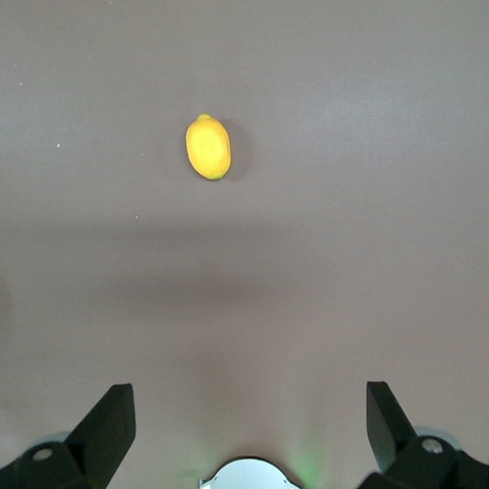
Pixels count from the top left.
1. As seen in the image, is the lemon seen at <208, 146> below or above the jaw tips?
above
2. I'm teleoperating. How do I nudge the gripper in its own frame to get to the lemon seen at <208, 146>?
8.0 cm left, 15.2 cm up, 40.2 cm forward
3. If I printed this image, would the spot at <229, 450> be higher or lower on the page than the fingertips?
lower
